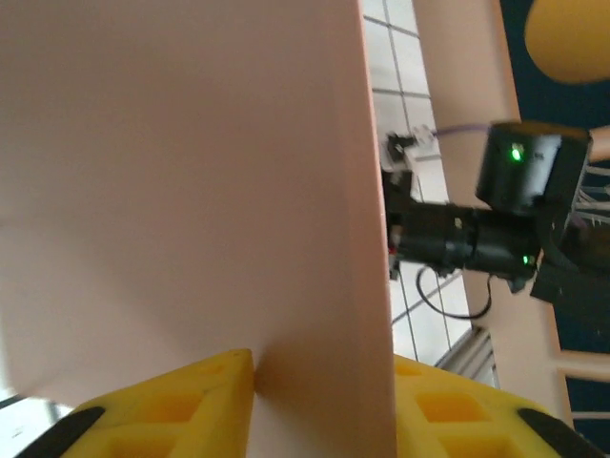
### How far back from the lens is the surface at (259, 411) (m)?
0.09 metres

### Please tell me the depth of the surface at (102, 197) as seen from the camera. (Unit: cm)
13 centimetres

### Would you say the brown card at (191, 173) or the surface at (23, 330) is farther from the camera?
the surface at (23, 330)

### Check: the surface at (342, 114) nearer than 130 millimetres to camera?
yes

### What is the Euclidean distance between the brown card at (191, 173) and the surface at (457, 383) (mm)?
81 millimetres

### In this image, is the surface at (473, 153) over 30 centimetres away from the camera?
yes

